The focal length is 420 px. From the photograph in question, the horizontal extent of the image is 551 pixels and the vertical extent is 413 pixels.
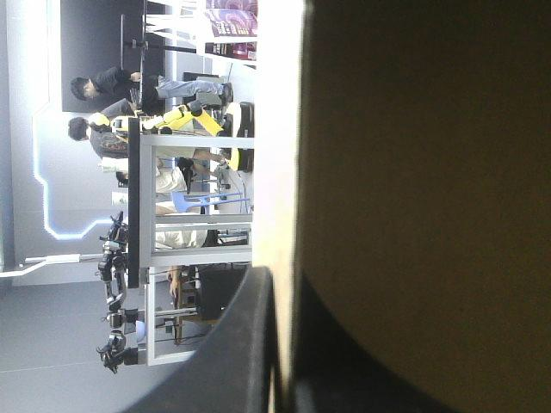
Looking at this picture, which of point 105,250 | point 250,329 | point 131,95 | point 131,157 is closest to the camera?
point 250,329

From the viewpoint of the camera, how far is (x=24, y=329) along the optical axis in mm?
3699

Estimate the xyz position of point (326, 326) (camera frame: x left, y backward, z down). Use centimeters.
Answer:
(-1.1, -8.4, 2.8)

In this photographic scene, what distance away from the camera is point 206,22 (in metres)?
2.245

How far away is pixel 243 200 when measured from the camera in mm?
3802

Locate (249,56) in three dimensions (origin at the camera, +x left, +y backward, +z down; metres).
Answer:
(0.125, -2.348, -0.711)

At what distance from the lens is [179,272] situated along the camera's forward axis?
3.260 metres

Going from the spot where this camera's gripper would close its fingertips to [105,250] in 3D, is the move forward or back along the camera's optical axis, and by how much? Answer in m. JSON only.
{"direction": "forward", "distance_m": 2.272}

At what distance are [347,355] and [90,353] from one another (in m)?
3.823

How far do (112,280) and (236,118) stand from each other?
1785mm

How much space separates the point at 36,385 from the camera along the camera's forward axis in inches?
119.43

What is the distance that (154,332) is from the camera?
97.25 inches

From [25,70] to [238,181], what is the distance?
2.480 meters

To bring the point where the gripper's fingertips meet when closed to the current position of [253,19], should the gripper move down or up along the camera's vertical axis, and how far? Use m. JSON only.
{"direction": "up", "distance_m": 0.957}

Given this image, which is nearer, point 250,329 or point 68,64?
point 250,329

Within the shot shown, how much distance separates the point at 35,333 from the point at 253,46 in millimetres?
3059

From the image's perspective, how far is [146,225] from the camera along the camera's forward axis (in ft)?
5.948

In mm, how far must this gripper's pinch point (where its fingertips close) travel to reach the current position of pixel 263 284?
18

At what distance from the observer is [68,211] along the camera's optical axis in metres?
4.715

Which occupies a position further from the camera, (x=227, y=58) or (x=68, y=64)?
(x=68, y=64)

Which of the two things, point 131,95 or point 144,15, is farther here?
point 131,95

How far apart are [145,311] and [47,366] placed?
1397 millimetres

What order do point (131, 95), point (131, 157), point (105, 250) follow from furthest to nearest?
1. point (131, 95)
2. point (105, 250)
3. point (131, 157)

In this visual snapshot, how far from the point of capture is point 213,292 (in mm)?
2703

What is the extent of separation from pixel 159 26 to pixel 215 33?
1.423 feet

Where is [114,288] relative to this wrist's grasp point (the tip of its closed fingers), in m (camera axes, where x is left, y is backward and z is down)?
(0.888, -2.287, 0.551)

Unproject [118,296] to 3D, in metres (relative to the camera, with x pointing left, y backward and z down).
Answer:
(0.861, -2.406, 0.625)
